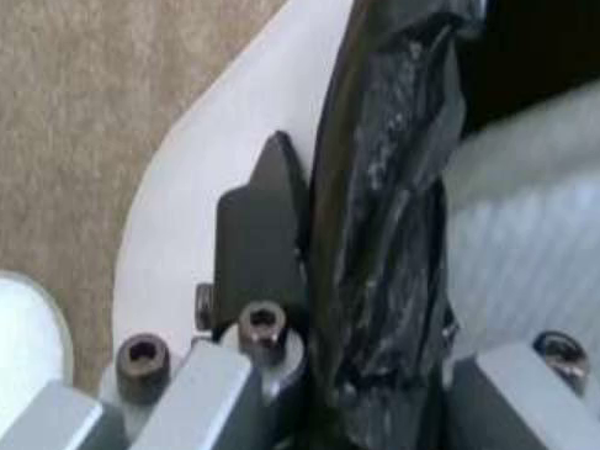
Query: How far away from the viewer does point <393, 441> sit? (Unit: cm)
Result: 9.0
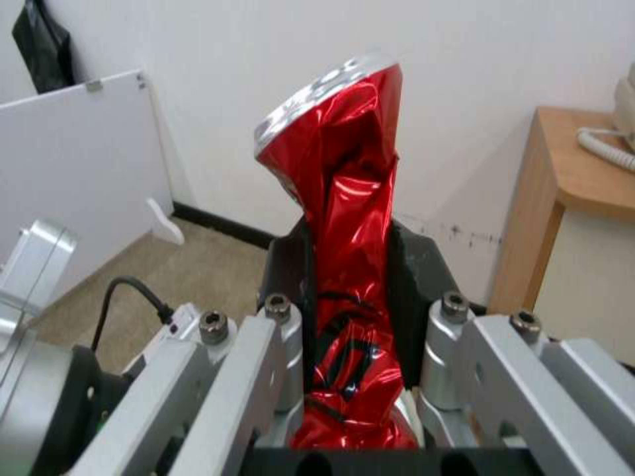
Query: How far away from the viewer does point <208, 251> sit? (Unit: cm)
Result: 105.0
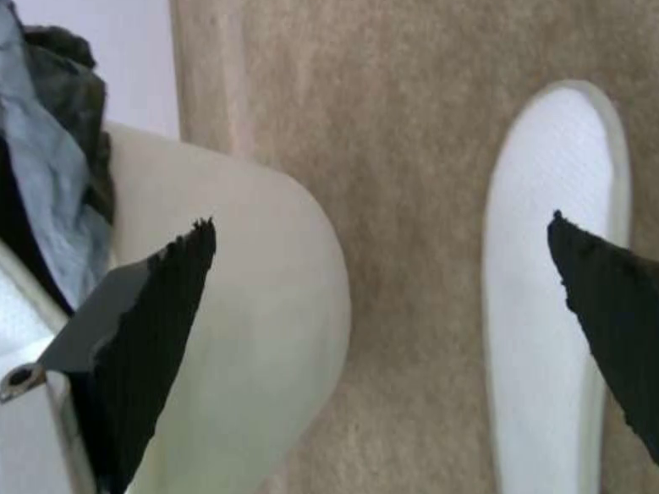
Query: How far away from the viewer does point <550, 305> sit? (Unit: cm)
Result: 24.6
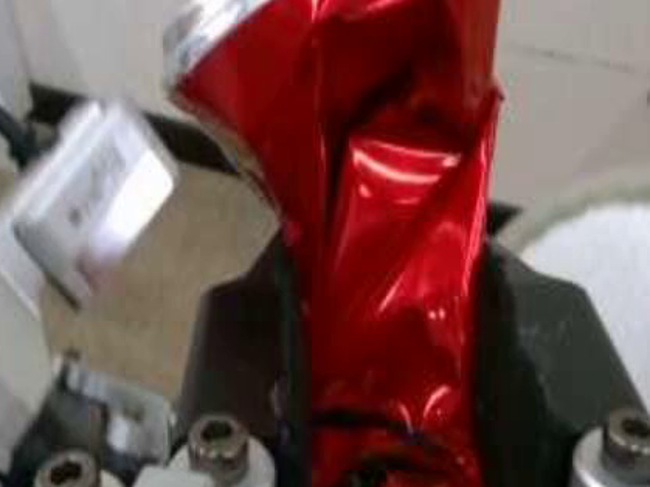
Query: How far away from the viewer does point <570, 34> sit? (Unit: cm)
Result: 74.4
